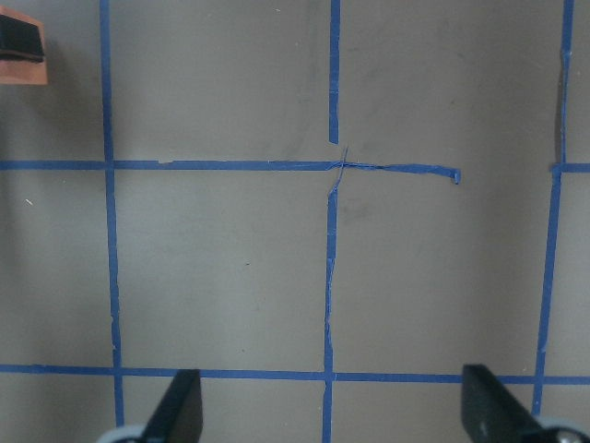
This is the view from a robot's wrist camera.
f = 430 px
The along-axis distance from the fingertips to the orange block @ (15, 73) works out to 24 centimeters.
Relative to the end effector, the orange block @ (15, 73) falls on the left.
To aim directly at the orange block @ (15, 73), the end effector must shift, in its own camera frame, up.
